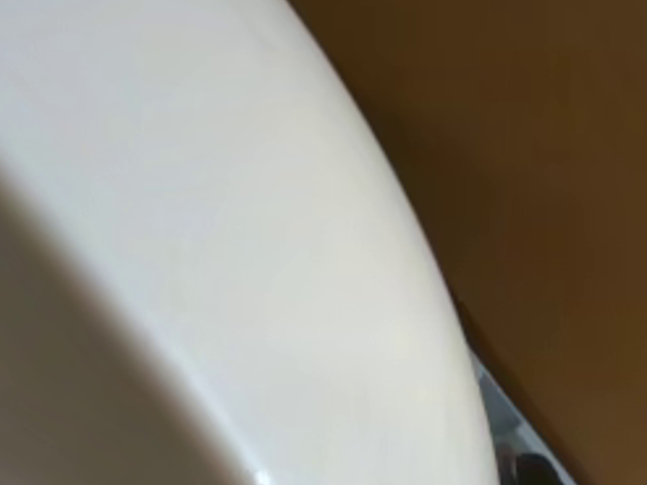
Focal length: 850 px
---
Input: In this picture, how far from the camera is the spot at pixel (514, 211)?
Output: Approximately 58.2 cm.
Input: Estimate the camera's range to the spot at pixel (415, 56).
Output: Approximately 58.1 cm.
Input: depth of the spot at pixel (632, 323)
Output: Approximately 56.6 cm.
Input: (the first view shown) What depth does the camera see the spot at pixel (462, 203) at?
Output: Approximately 60.2 cm.
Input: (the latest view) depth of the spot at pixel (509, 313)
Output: Approximately 61.2 cm.
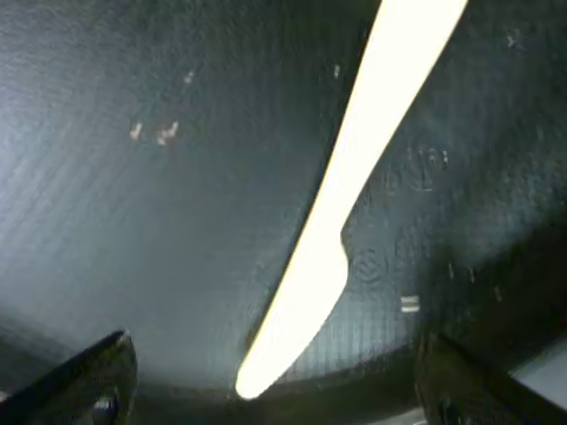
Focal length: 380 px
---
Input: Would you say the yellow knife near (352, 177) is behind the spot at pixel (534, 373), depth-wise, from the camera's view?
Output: No.
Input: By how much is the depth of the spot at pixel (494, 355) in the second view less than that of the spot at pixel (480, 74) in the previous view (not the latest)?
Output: 39.9 cm.
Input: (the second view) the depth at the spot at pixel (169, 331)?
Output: Approximately 18.0 cm.
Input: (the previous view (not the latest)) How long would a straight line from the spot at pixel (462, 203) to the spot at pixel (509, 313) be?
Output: Approximately 8.8 cm.
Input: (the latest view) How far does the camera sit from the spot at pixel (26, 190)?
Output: Approximately 16.0 cm.
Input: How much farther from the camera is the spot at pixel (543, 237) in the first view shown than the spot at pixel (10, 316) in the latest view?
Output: 39.1 cm.
